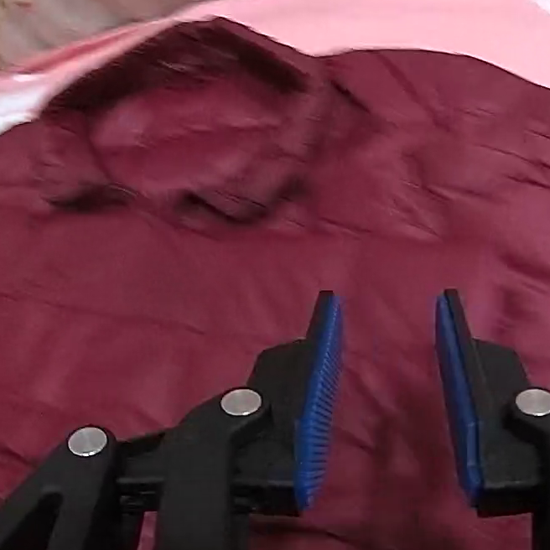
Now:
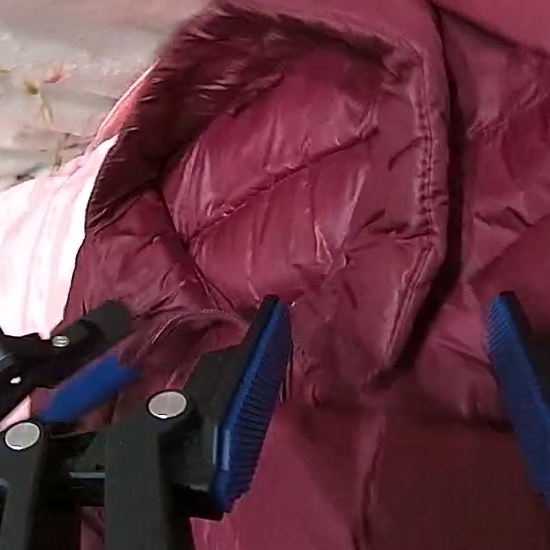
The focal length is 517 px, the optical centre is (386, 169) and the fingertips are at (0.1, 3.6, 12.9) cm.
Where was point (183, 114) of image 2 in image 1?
[142, 74]
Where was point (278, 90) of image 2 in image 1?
[211, 86]
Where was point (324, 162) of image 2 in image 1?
[228, 134]
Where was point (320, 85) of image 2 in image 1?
[242, 93]
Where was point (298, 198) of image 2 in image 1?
[204, 149]
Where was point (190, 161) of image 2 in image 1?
[127, 104]
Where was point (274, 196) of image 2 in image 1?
[187, 143]
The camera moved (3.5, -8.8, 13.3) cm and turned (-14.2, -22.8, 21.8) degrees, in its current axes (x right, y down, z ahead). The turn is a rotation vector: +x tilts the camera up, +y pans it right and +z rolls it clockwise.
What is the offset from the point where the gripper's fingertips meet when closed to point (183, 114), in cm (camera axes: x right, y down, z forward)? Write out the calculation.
Same point in image 1: (142, 74)
Lens distortion: too large to triangulate
Depth by eye ≈ 25.2 cm
Right of the camera ≈ -10.5 cm
Down from the camera ≈ -2.8 cm
From the fingertips = (right, down, depth) − fingertips = (-10.5, -2.8, 25.2) − (0.1, 3.6, 12.9) = (-10.6, -6.4, 12.3) cm
If I closed now, would that point be between the fingertips? no
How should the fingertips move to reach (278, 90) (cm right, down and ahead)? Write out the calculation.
Same point in image 1: (211, 86)
Lens distortion: small
Corrected for the turn = (211, 86) rotated by (14.2, 22.8, -21.8) degrees = (373, -8)
Parallax in y = -8 − 90 = -98 px
Pixels from centre = -8 − 169 = -177 px
Depth = (focal length × move down − pixels from centre × move ahead) / parallax = (517 × (-8.8) − (-177) × 13.3) / (-98) = (-4549.6 − (-2354.1)) / (-98) = -2195.5 / (-98) = 22.4 cm
Right of the camera = (x − centre x) × depth / focal length = (278 − 386) × 22.4 / 517 = -4.7 cm
Down from the camera = (y − centre y) × depth / focal length = (90 − 169) × 22.4 / 517 = -3.4 cm
From the fingertips = (right, down, depth) − fingertips = (-4.7, -3.4, 22.4) − (0.1, 3.6, 12.9) = (-4.8, -7.0, 9.5) cm
If I closed now, would that point be between the fingertips? no
